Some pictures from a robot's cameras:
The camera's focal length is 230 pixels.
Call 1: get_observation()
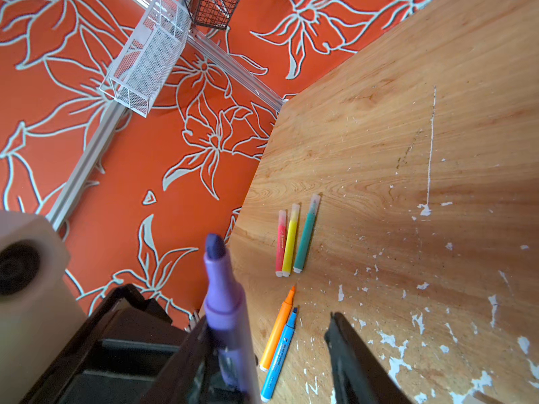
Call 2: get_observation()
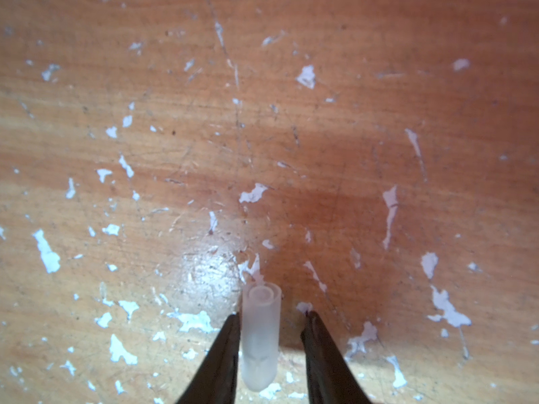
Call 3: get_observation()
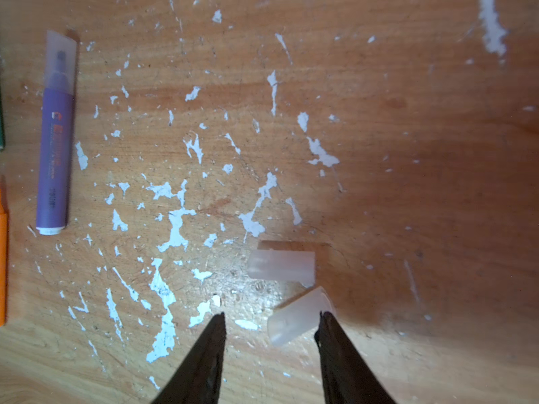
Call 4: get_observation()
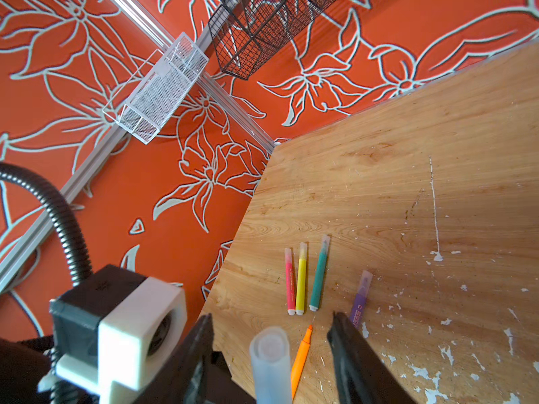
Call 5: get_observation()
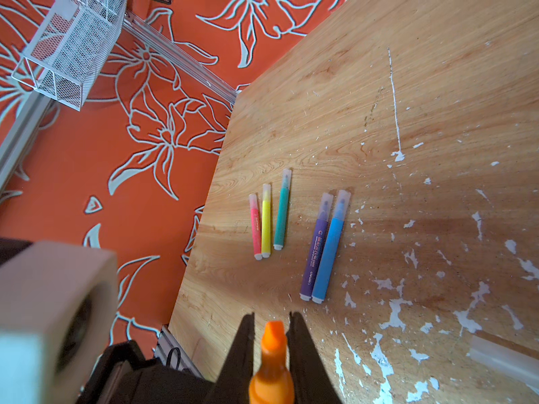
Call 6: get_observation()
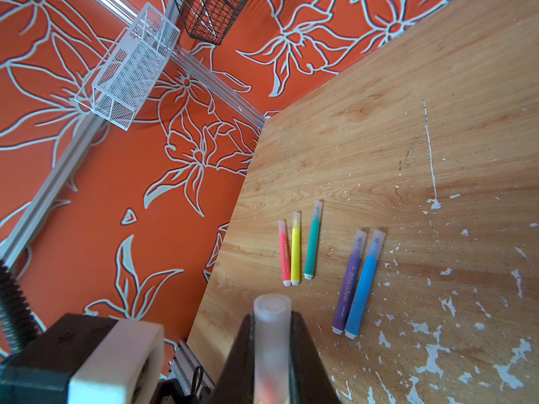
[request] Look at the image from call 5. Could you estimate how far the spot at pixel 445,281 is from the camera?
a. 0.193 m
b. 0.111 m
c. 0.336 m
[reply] a.
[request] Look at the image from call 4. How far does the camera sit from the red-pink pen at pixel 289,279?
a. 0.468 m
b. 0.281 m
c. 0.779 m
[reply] a.
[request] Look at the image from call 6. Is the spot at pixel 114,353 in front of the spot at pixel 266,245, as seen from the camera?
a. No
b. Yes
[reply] b.
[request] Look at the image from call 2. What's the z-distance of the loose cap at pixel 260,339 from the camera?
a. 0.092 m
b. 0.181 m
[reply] a.
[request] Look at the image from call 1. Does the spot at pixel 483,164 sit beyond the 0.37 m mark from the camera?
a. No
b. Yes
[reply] a.
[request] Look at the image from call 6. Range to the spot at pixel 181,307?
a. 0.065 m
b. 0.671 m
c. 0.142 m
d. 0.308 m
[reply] b.
